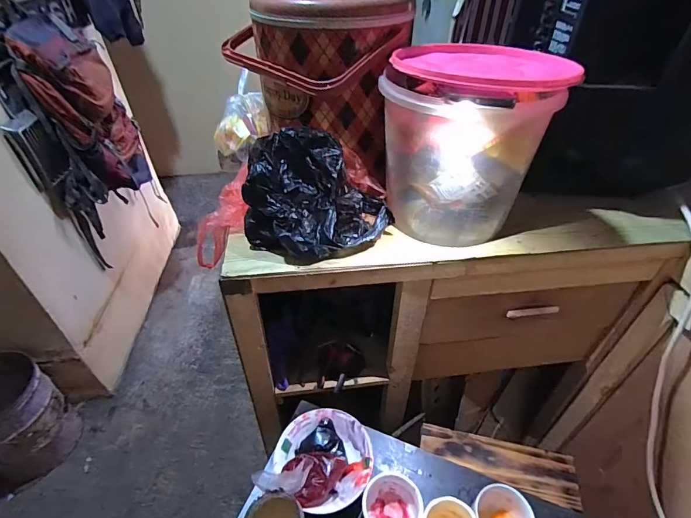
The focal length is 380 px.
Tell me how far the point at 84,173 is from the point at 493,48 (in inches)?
53.05

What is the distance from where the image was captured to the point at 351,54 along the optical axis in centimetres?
58.2

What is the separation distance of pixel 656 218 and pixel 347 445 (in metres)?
0.677

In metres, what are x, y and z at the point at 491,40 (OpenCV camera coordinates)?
(0.404, -0.607, 1.061)

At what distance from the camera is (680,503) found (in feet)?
2.339

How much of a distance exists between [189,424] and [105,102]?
1.225 m

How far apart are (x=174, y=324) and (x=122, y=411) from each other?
423mm

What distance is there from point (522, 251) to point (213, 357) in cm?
138.4

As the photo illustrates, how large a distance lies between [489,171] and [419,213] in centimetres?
12.2

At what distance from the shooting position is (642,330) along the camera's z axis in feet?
2.479

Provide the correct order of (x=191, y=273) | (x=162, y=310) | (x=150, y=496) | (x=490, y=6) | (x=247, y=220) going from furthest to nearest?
1. (x=191, y=273)
2. (x=162, y=310)
3. (x=150, y=496)
4. (x=490, y=6)
5. (x=247, y=220)

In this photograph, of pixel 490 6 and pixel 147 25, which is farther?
pixel 147 25

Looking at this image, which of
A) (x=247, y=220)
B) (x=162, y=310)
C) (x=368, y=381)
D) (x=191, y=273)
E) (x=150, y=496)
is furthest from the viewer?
(x=191, y=273)

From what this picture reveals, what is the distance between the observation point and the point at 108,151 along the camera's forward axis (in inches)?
52.82

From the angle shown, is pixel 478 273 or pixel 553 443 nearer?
pixel 478 273

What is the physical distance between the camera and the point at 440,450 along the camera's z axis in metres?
0.788

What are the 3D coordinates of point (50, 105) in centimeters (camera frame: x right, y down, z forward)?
(-93.3, -48.4, 120.8)

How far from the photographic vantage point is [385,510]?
592mm

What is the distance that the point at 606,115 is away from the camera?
26.03 inches

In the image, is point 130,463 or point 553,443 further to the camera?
point 130,463

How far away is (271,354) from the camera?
0.777 metres

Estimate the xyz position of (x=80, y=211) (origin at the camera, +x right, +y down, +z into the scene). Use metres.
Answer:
(-0.952, -0.169, 1.372)

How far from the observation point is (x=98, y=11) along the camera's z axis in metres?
1.579
